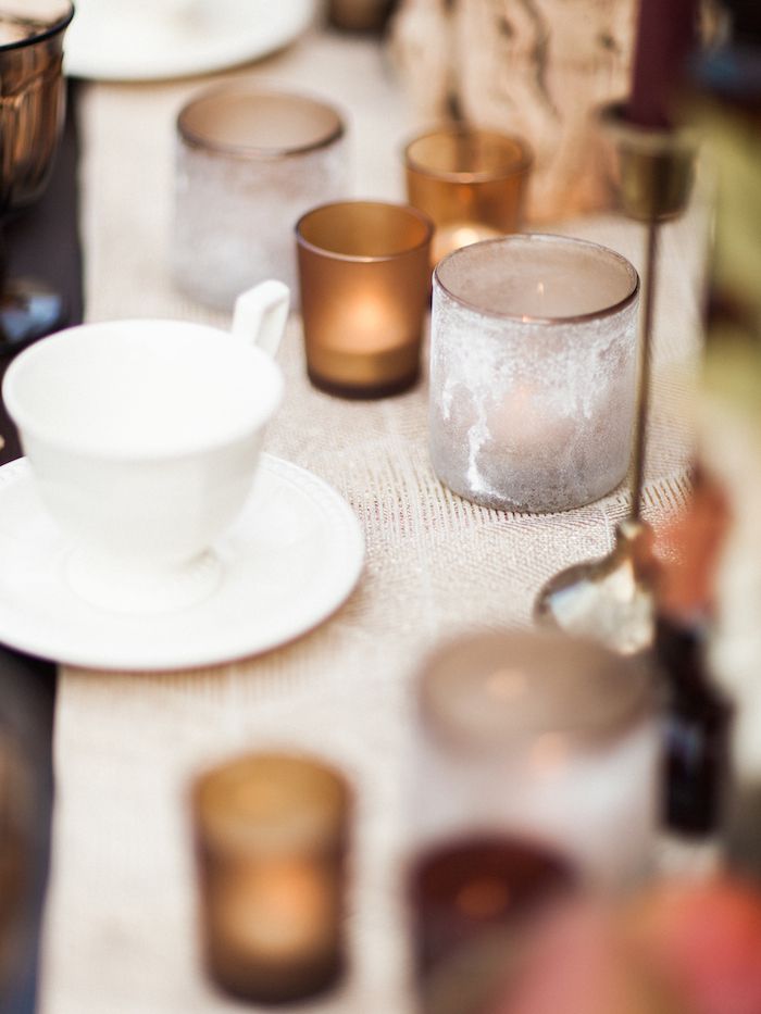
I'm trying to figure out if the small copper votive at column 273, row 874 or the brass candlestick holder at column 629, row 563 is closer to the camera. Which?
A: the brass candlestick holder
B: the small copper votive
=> B
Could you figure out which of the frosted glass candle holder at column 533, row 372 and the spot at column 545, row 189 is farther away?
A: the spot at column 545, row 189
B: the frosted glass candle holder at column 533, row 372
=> A
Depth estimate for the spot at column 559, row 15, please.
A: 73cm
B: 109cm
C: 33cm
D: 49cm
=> B
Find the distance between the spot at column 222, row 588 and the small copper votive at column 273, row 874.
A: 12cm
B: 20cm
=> B
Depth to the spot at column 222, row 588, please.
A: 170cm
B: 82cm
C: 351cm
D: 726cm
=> B
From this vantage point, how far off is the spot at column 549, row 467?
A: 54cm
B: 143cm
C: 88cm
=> C
